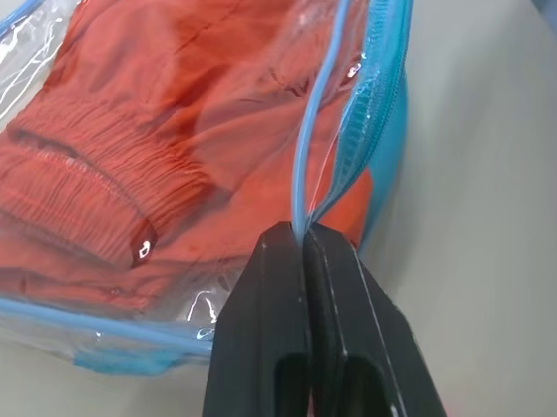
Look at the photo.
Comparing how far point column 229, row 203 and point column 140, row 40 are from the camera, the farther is point column 140, row 40.
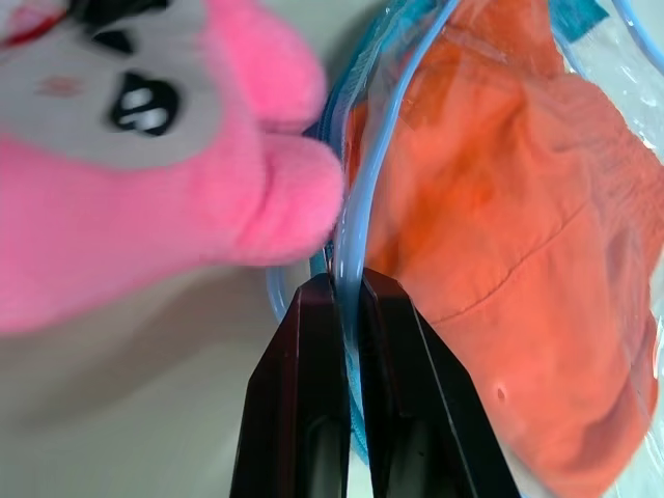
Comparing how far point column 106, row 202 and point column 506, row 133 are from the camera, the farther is point column 506, row 133.
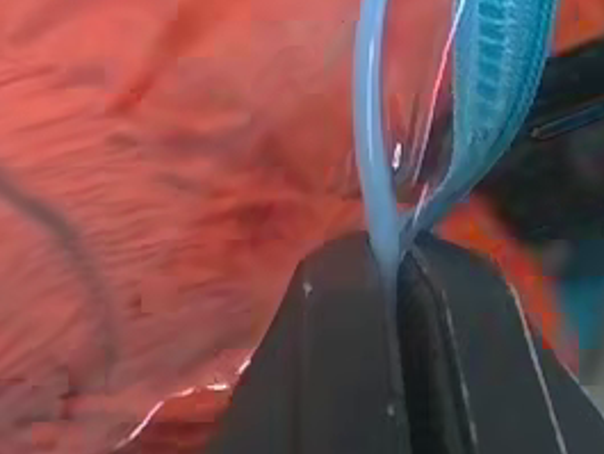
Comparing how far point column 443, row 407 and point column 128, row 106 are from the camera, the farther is point column 128, row 106.
